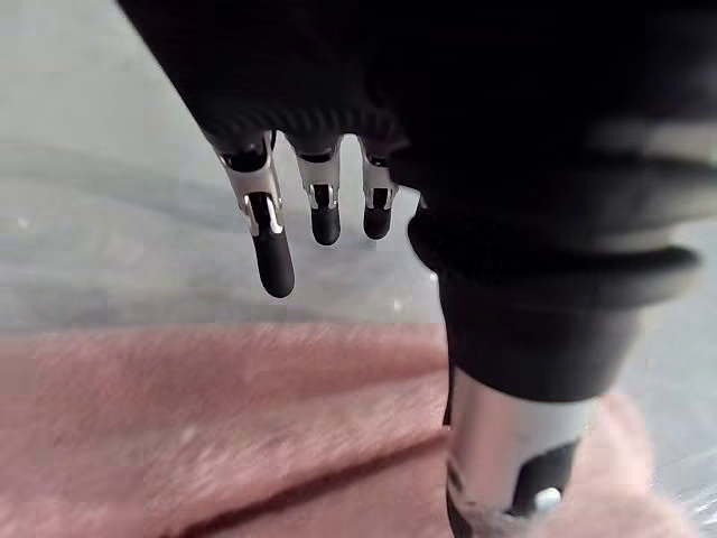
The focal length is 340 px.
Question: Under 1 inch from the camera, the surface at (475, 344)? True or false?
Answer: false

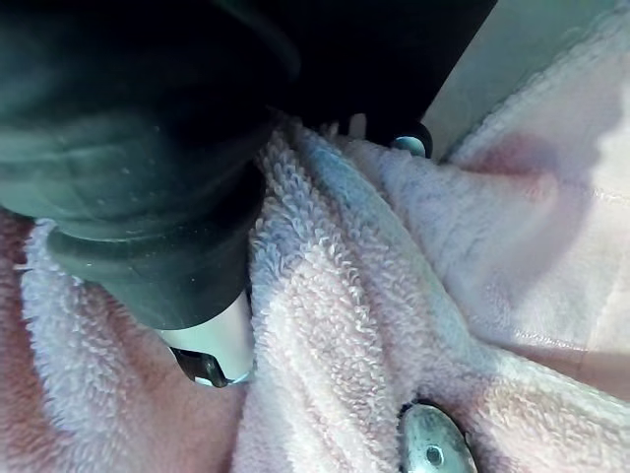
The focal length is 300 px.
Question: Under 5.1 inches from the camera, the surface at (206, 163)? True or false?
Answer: true

